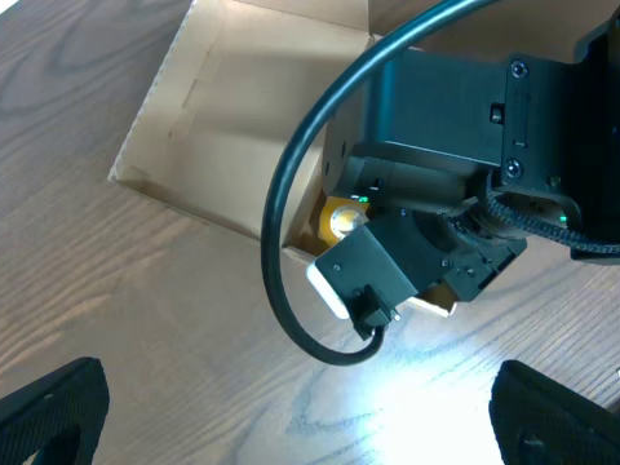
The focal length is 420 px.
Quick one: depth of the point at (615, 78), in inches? 5.9 in
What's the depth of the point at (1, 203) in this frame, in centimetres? 43.9 cm
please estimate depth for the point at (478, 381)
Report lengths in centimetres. 39.7 cm
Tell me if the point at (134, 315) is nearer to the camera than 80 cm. yes
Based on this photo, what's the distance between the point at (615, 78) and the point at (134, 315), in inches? 16.3 in
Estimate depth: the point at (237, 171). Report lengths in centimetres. 42.4 cm
